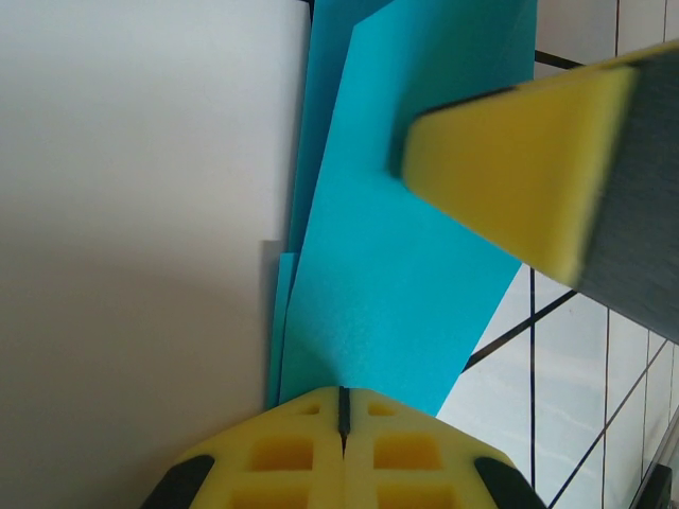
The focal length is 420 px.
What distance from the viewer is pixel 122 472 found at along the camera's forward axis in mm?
67

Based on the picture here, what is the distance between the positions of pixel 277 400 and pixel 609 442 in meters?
0.270

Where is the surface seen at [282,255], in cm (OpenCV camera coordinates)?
(-1.1, 0.0, 8.4)

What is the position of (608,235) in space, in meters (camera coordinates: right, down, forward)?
(0.043, -0.003, 0.067)

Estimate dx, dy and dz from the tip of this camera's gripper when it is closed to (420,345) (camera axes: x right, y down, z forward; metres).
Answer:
(0.020, -0.011, 0.016)

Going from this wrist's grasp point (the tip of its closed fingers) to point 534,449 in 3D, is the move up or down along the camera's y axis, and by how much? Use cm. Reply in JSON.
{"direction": "down", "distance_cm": 4.9}

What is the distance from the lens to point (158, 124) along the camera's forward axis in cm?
6.7

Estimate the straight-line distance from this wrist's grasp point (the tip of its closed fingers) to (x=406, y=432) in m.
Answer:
0.025

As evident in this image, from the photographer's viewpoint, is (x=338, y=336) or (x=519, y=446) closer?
(x=338, y=336)

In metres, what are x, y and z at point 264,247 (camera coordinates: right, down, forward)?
(-0.014, -0.002, 0.082)

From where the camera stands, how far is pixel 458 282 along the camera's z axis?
0.116 m

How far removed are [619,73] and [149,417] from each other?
0.091 meters

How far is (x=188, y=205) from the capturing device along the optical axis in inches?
2.81

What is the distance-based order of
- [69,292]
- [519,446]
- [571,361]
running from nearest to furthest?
[69,292] → [519,446] → [571,361]

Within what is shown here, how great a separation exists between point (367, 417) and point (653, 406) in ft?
1.257

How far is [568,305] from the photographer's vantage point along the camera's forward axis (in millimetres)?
194

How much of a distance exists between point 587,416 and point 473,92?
7.96 inches

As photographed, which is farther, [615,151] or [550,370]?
[550,370]

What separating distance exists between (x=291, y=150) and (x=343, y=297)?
0.109 feet

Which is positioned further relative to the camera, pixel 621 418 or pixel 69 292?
pixel 621 418

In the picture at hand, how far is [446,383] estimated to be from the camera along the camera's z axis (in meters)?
0.120

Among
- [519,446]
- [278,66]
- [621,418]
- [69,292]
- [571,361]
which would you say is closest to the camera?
[69,292]

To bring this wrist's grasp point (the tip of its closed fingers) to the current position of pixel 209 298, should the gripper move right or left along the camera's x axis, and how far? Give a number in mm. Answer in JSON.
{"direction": "left", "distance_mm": 24}

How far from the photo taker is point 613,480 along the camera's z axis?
0.906ft

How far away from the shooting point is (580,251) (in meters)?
0.068

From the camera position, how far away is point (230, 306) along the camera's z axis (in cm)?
7.8
